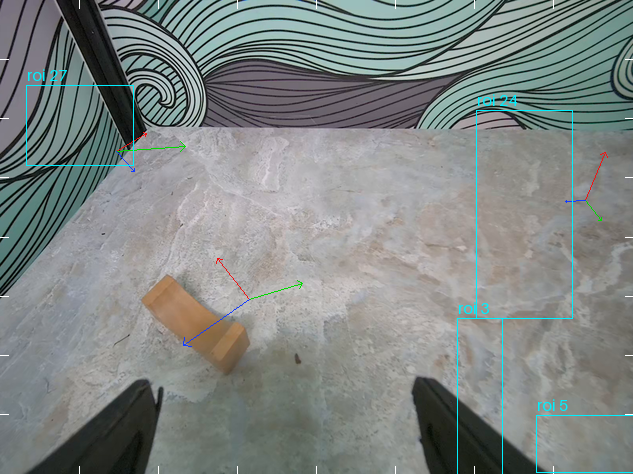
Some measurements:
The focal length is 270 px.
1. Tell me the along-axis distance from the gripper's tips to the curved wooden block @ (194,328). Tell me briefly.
7.7 cm forward.
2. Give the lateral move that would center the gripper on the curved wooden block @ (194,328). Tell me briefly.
Probably 6.2 cm left.
